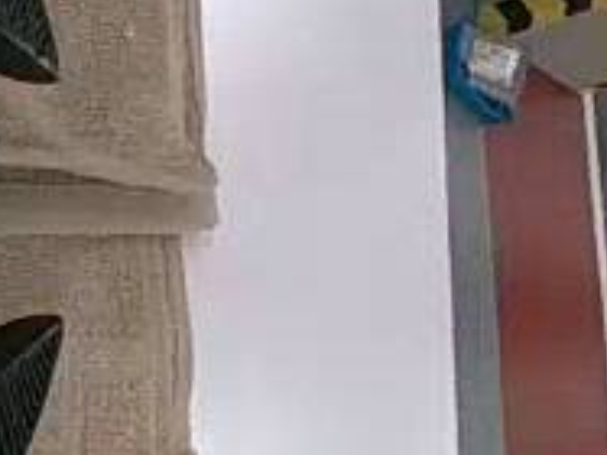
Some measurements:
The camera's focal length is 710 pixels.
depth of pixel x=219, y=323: 28.5 centimeters
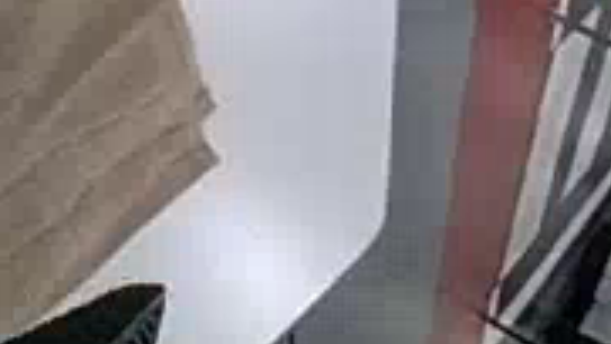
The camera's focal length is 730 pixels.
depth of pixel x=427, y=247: 371.1 centimeters
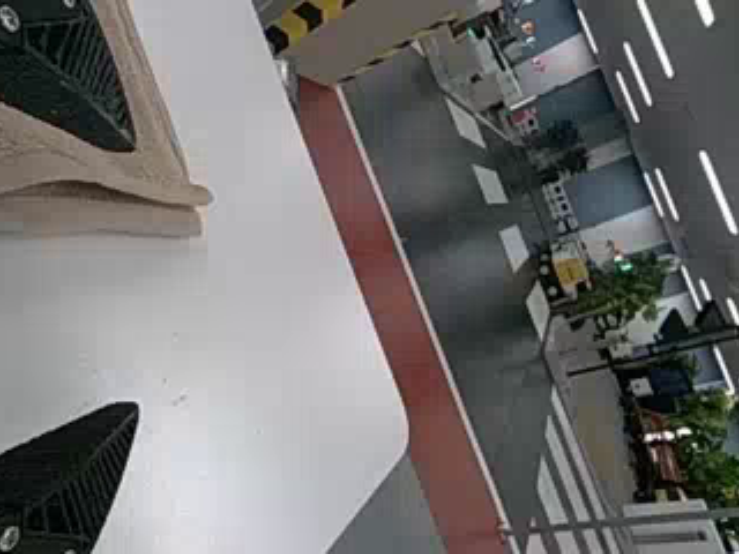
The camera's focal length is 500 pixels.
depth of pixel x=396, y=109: 434.7 centimeters
